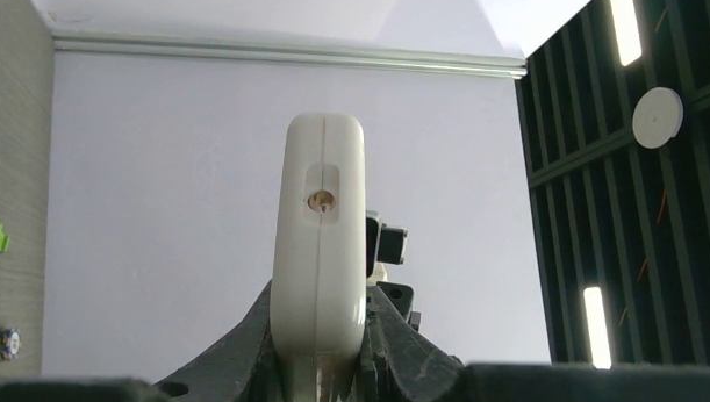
(1) Depth of the surface at (299, 157) from the viewer? (in centimeters) Just the number.
Solution: 10.5
(2) Does the surface at (445, 99) appear closer to the camera than the surface at (138, 335) in this picture?
Solution: No
(3) Distance of the surface at (603, 298) from the lens? (in centimeters) Just the number.
Solution: 239.1
(4) So how far away from us is the surface at (388, 314) in this picture? (in centimeters) Just the number.
Solution: 11.0
(5) What's the range from the camera to the surface at (214, 203)? (in centimeters) Just the number.
Solution: 90.0
(6) What's the range from the camera to the surface at (569, 257)? (in centimeters) Just the number.
Solution: 270.4
(7) How far would I have to move to get from the surface at (603, 298) to the surface at (445, 99) in a straight line? (in centimeters) Just the number.
Solution: 177.8
